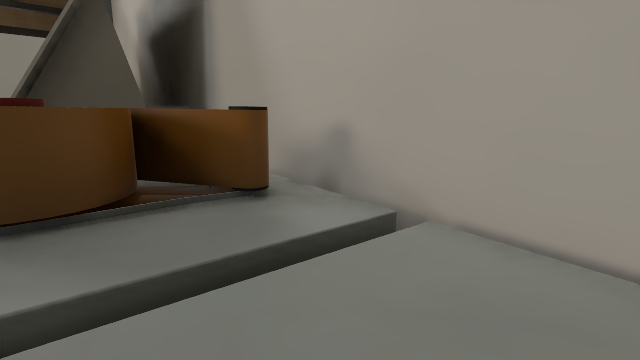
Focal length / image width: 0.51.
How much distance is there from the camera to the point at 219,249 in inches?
5.19

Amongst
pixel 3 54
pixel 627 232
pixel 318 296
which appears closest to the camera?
pixel 318 296

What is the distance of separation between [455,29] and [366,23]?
0.065 metres

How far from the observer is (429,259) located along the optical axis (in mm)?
126

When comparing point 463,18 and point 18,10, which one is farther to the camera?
point 18,10

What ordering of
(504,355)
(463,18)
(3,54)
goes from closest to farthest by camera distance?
(504,355), (463,18), (3,54)

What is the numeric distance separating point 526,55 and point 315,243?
124mm

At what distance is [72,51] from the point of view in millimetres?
408

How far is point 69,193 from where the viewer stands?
15.4cm

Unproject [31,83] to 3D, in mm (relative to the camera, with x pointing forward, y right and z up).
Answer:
(405, -349, 117)

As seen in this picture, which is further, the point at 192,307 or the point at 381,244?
the point at 381,244

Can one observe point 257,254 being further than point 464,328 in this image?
Yes

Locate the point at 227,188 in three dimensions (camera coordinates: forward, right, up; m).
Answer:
(0.216, -0.060, -0.005)

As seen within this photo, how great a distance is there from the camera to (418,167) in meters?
0.197

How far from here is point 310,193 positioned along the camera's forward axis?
22.3cm

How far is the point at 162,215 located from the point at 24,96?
0.389 metres

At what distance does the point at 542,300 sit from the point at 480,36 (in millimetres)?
122

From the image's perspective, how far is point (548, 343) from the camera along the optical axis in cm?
8.1

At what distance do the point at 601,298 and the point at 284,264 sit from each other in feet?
0.357

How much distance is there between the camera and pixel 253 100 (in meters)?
0.346

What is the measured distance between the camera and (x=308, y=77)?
269mm

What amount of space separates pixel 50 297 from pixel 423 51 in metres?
0.193

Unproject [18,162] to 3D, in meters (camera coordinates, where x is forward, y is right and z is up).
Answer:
(0.139, -0.125, 0.007)
